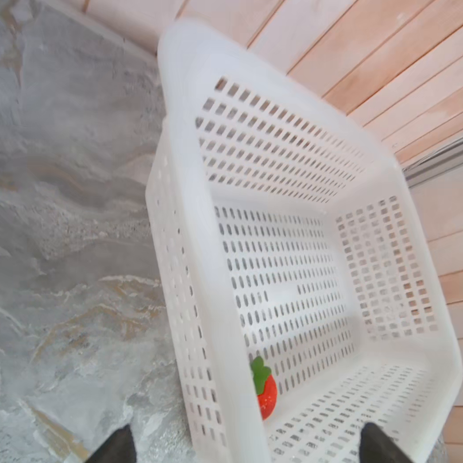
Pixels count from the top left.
The gripper must shift which way to line up with the white perforated basket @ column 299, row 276, left or right?
Right
How far must I push the gripper forward so the fingertips line up with the white perforated basket (cm)?
23.0 cm
